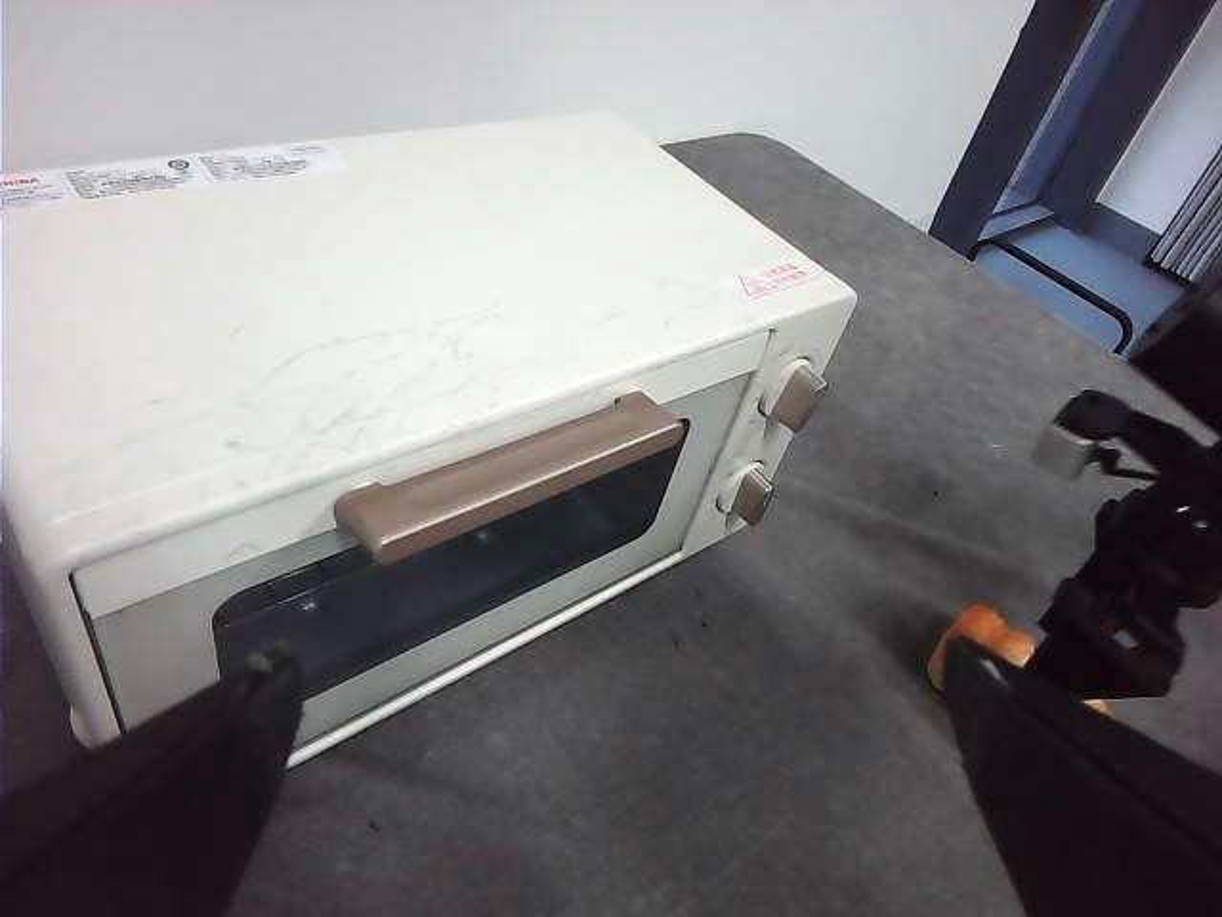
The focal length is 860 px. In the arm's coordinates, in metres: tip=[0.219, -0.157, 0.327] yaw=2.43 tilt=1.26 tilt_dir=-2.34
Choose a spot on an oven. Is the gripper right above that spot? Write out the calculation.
Oven: at (384, 344)
Going straight down, the gripper lands: below the image
Offset right in the image ≈ -0.077 m
Offset up in the image ≈ 0.202 m
Image right, in the arm's axes = (cos(yaw), sin(yaw)) = (cos(2.43), sin(2.43)) = (-0.757, 0.653)
Image up, in the arm's axes = (-sin(yaw), cos(yaw)) = (-0.653, -0.757)
Move = offset right × image right + offset up × image up = -0.077 × (-0.757, 0.653) + 0.202 × (-0.653, -0.757) = (-0.074, -0.203) m
Goal = tip + move = (0.219, -0.157) + (-0.074, -0.203) = (0.145, -0.360) m
Distance to move = √((-0.074)² + (-0.203)²) = 0.216 m
Lined up (within 0.02 m)? 0.216 ≥ 0.02, so no
